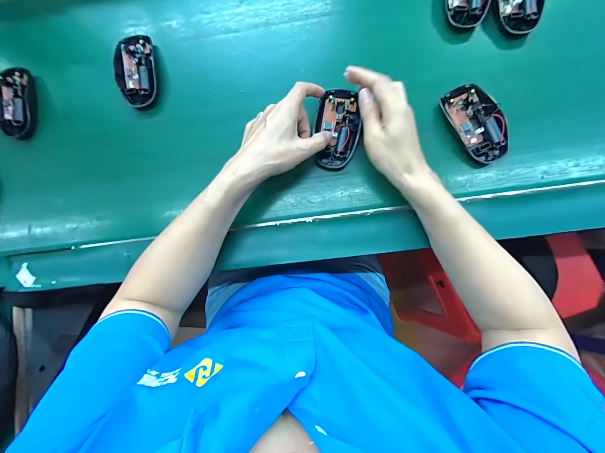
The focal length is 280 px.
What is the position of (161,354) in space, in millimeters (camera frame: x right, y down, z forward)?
(-130, 119, 255)

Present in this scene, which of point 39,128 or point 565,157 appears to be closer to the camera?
point 565,157

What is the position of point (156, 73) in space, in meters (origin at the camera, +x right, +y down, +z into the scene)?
(-0.207, -0.217, 0.393)

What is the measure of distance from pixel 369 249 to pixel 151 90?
0.37 meters

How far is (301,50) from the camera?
1.329ft

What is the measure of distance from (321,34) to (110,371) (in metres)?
0.47

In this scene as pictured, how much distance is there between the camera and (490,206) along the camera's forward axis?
354 mm

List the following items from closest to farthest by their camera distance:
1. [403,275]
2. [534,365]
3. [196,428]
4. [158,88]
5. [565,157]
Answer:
[196,428] < [534,365] < [565,157] < [158,88] < [403,275]

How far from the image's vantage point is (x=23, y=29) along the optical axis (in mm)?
433

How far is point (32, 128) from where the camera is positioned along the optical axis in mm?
407

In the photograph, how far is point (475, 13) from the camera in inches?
14.01

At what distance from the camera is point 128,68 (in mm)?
398

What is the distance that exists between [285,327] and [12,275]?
418 millimetres

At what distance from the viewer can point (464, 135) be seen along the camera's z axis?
353 millimetres

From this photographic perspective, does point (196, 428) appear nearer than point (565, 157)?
Yes

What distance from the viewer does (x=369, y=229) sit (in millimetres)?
361

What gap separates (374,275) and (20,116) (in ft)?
2.03

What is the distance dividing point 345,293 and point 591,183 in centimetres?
34.5

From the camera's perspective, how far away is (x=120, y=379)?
21.9 centimetres

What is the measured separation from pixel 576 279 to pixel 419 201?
56.6 centimetres

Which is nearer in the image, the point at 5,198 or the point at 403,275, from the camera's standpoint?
the point at 5,198

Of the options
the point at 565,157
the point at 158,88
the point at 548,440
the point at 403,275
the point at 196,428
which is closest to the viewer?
the point at 196,428

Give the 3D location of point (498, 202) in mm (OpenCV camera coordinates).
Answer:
(249, -31, 353)
